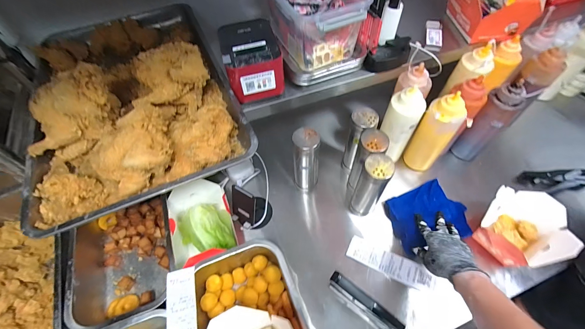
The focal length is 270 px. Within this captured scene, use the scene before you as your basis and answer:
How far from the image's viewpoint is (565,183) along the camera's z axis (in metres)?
0.73

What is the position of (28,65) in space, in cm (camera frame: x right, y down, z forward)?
(-59.0, -22.1, 60.8)

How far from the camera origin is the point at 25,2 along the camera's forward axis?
0.65 meters

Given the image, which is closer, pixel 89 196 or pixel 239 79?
pixel 89 196

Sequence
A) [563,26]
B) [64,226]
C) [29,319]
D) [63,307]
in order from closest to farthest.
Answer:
[64,226] → [63,307] → [29,319] → [563,26]

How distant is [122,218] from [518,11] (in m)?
1.09

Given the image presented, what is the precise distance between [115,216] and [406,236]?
73.9 cm

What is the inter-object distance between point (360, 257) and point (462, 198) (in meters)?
0.41

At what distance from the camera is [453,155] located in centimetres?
82.2

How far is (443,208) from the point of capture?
69.1 centimetres

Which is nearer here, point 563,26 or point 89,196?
point 89,196

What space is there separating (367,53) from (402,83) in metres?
0.12

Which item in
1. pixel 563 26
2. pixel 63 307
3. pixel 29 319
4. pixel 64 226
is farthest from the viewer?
pixel 563 26

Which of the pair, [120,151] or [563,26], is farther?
[563,26]

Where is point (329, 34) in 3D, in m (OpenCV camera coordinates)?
(0.078, -0.271, 0.568)

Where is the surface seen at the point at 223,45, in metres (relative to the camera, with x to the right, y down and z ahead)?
(-0.144, -0.249, 0.567)

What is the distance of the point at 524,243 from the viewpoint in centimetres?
63.5

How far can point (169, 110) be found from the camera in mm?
568

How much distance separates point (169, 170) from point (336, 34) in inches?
17.11

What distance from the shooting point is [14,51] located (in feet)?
1.90

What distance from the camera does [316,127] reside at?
40.03 inches

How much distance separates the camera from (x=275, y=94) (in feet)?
2.01

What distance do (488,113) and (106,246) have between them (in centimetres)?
98.7
